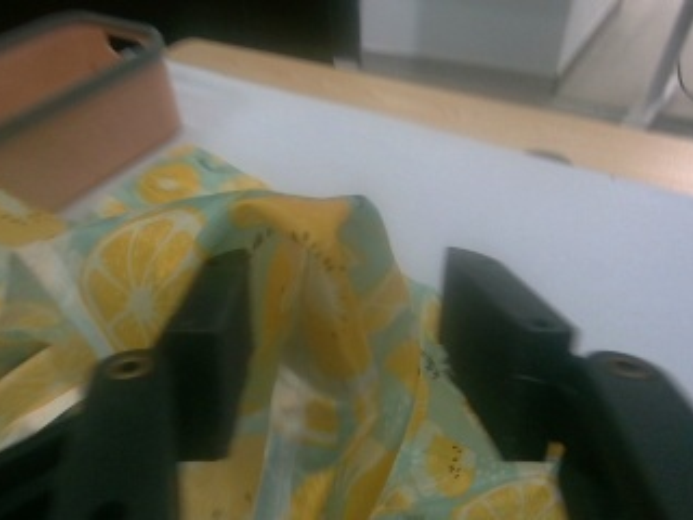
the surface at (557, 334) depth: 72mm
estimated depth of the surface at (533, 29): 1490mm
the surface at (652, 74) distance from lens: 1543mm
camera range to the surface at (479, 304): 86mm
